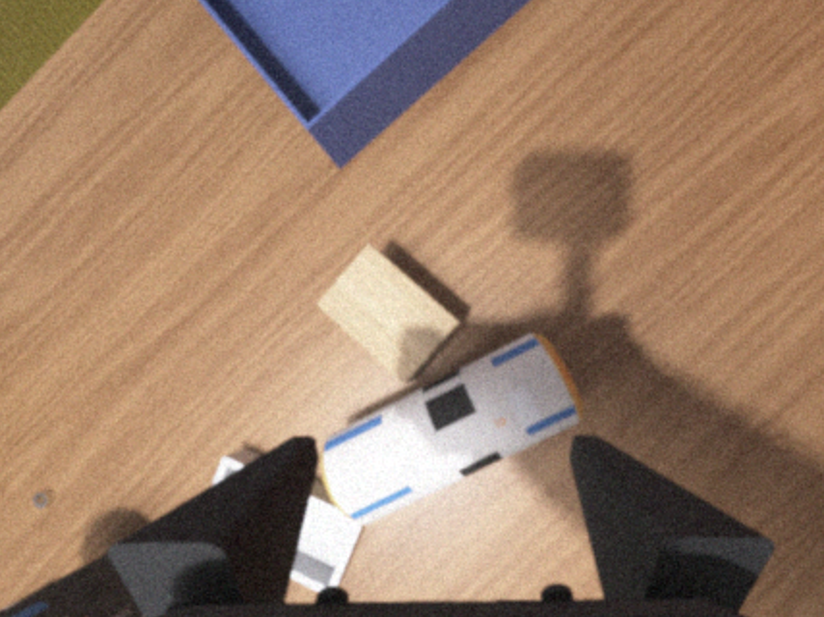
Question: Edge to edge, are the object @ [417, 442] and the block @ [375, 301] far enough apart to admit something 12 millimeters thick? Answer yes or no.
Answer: no

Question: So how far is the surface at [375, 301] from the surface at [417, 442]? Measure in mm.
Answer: 75 millimeters

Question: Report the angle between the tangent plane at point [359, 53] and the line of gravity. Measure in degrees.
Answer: 90 deg

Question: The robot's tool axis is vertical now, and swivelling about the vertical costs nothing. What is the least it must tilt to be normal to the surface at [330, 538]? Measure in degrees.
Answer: 0 deg

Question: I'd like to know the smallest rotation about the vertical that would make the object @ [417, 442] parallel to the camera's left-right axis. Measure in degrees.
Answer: 27 deg

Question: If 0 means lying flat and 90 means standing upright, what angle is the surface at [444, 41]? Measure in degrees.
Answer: 90 deg

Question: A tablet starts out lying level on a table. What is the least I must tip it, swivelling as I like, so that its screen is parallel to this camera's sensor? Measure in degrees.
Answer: 12 deg

